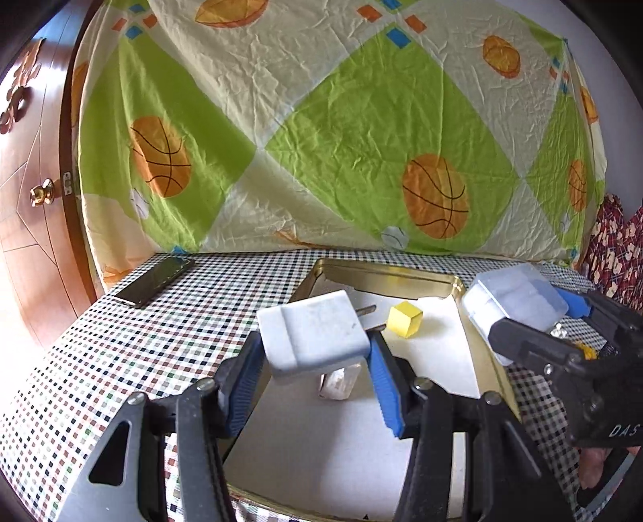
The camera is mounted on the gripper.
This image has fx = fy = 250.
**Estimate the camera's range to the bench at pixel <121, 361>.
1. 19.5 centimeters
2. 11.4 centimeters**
1.

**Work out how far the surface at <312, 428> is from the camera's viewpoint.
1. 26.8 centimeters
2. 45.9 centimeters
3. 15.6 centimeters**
3.

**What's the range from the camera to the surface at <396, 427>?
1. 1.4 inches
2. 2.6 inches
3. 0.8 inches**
2.

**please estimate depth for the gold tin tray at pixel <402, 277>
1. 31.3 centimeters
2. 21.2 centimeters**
1.

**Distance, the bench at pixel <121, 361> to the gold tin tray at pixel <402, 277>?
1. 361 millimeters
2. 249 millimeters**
1.

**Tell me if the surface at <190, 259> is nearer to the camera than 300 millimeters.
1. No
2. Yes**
1.

